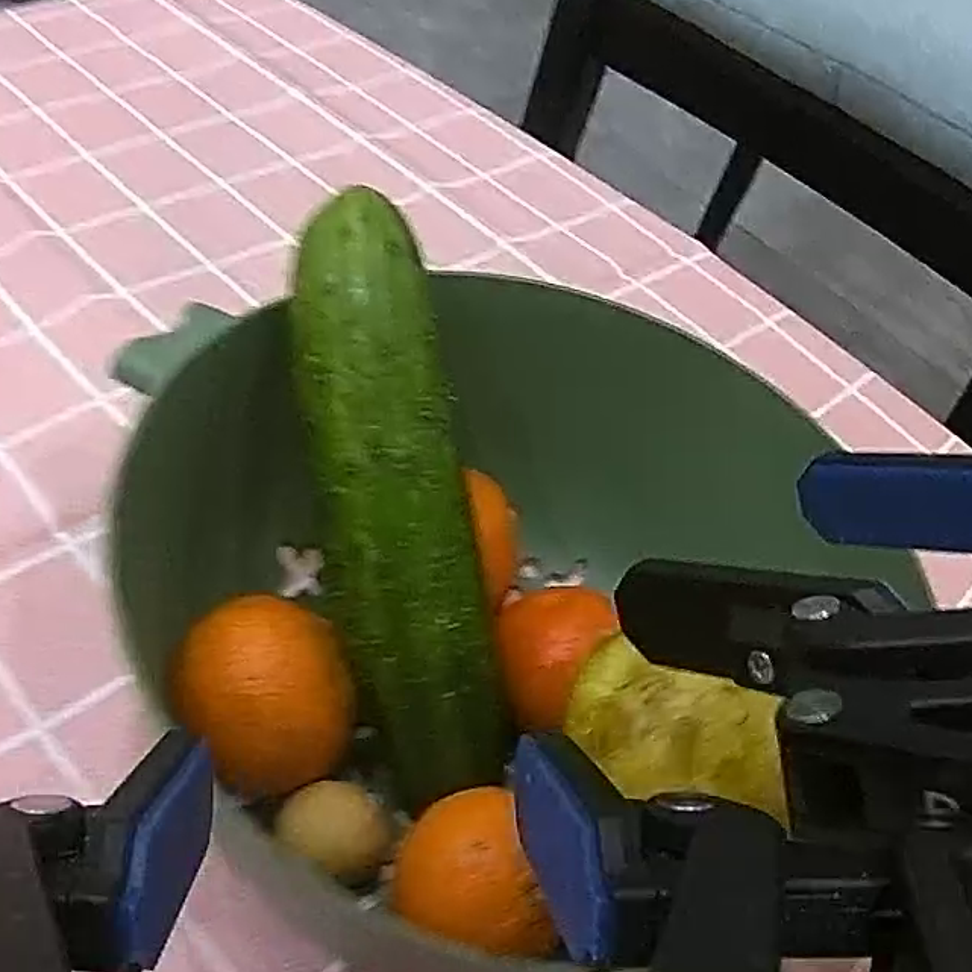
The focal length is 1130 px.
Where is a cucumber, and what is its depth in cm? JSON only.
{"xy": [402, 578], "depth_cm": 25.4}
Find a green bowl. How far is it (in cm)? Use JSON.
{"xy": [630, 442], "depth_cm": 32.2}
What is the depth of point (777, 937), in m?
0.079
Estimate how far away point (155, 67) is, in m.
0.525
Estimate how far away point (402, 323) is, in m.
0.257
